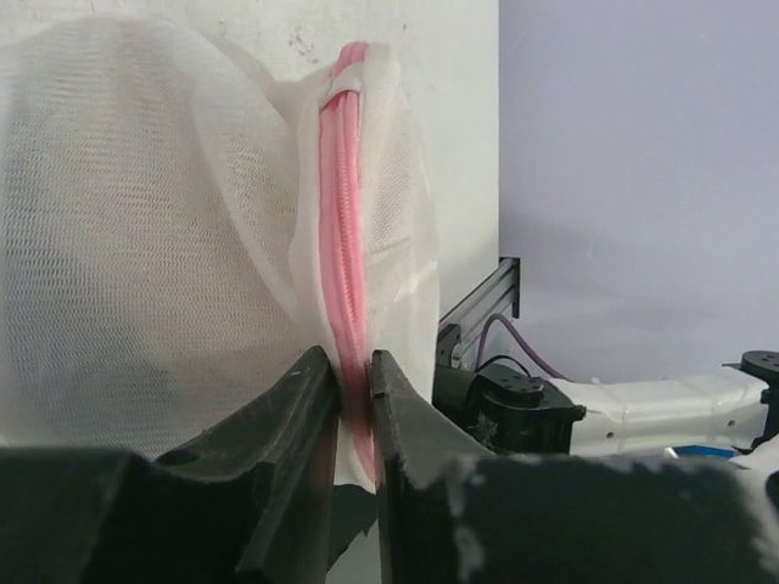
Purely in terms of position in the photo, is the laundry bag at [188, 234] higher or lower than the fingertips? The laundry bag at [188, 234] is higher in the photo.
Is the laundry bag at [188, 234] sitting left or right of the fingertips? I'd say left.
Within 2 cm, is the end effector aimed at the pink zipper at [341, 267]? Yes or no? No
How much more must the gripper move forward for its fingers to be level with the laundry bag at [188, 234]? 22 mm ahead.
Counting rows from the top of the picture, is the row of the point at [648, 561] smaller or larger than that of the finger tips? The row number is larger for the point at [648, 561].
